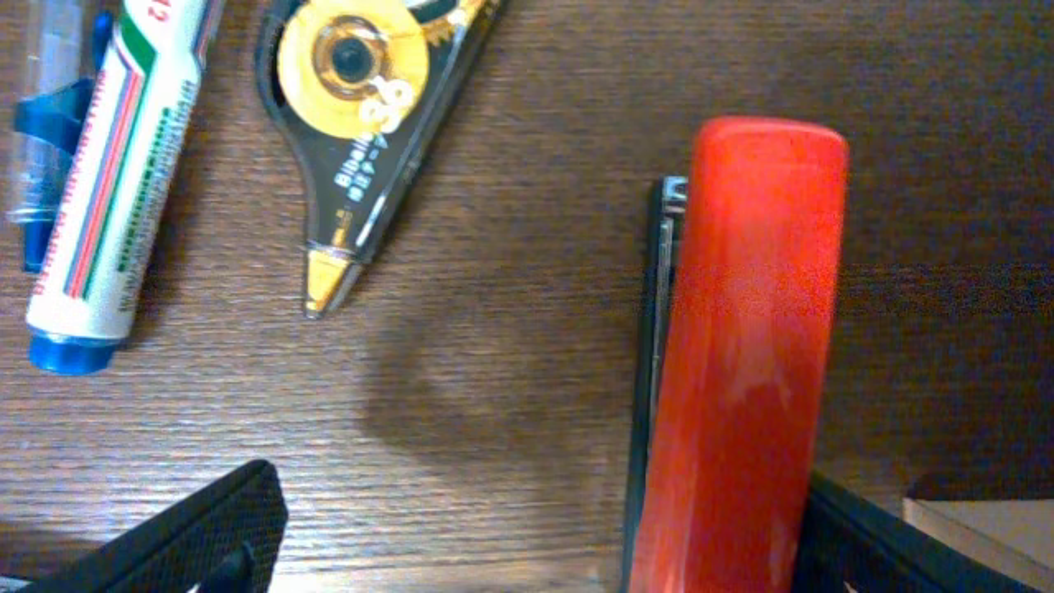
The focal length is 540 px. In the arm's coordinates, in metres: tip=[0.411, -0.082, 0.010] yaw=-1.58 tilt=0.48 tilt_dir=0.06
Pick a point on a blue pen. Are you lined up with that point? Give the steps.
Blue pen: pixel (35, 149)
Spot straight below the gripper: (527, 455)
Gap right in the image ≈ -0.101 m
Gap up in the image ≈ 0.062 m
Image right, in the arm's axes = (cos(yaw), sin(yaw)) = (cos(-1.58), sin(-1.58)) = (-0.009, -1.000)
Image up, in the arm's axes = (-sin(yaw), cos(yaw)) = (1.000, -0.009)
Move = gap right · image right + gap up · image up = -0.101 · (-0.009, -1.000) + 0.062 · (1.000, -0.009) = (0.063, 0.100) m
Goal = tip + move = (0.411, -0.082) + (0.063, 0.100) = (0.474, 0.018) m
Length of the move = √(0.063² + 0.100²) = 0.118 m
Lined up (within 0.02 m)? 0.118 ≥ 0.02, so no
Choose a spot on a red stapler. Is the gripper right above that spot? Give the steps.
Red stapler: pixel (745, 345)
Spot straight below the gripper: (527, 455)
Gap right in the image ≈ 0.031 m
Gap up in the image ≈ 0.026 m
Image right, in the arm's axes = (cos(yaw), sin(yaw)) = (cos(-1.58), sin(-1.58)) = (-0.009, -1.000)
Image up, in the arm's axes = (-sin(yaw), cos(yaw)) = (1.000, -0.009)
Move = gap right · image right + gap up · image up = 0.031 · (-0.009, -1.000) + 0.026 · (1.000, -0.009) = (0.026, -0.031) m
Goal = tip + move = (0.411, -0.082) + (0.026, -0.031) = (0.437, -0.113) m
Length of the move = √(0.026² + (-0.031)²) = 0.040 m
Lined up (within 0.02 m)? 0.040 ≥ 0.02, so no
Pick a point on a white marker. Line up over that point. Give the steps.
White marker: pixel (114, 165)
Spot straight below the gripper: (527, 455)
Gap right in the image ≈ -0.080 m
Gap up in the image ≈ 0.058 m
Image right, in the arm's axes = (cos(yaw), sin(yaw)) = (cos(-1.58), sin(-1.58)) = (-0.009, -1.000)
Image up, in the arm's axes = (-sin(yaw), cos(yaw)) = (1.000, -0.009)
Move = gap right · image right + gap up · image up = -0.080 · (-0.009, -1.000) + 0.058 · (1.000, -0.009) = (0.059, 0.079) m
Goal = tip + move = (0.411, -0.082) + (0.059, 0.079) = (0.470, -0.003) m
Length of the move = √(0.059² + 0.079²) = 0.099 m
Lined up already (within 0.02 m)? 0.099 ≥ 0.02, so no
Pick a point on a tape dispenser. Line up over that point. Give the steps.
Tape dispenser: pixel (371, 107)
Spot straight below the gripper: (527, 455)
Gap right in the image ≈ -0.031 m
Gap up in the image ≈ 0.070 m
Image right, in the arm's axes = (cos(yaw), sin(yaw)) = (cos(-1.58), sin(-1.58)) = (-0.009, -1.000)
Image up, in the arm's axes = (-sin(yaw), cos(yaw)) = (1.000, -0.009)
Move = gap right · image right + gap up · image up = -0.031 · (-0.009, -1.000) + 0.070 · (1.000, -0.009) = (0.070, 0.030) m
Goal = tip + move = (0.411, -0.082) + (0.070, 0.030) = (0.481, -0.052) m
Length of the move = √(0.070² + 0.030²) = 0.076 m
Lined up already (within 0.02 m)? 0.076 ≥ 0.02, so no
